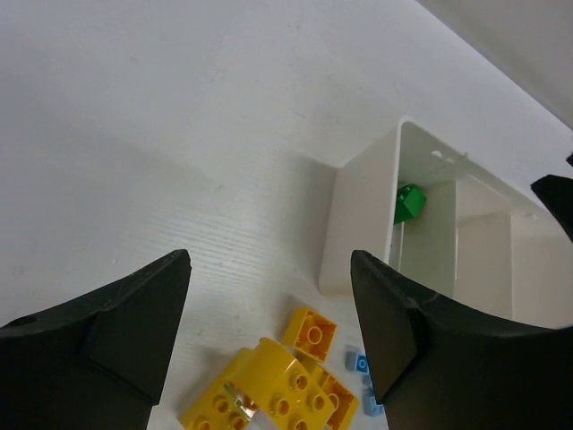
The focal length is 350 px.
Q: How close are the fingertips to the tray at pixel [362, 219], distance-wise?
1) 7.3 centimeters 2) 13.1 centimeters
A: 2
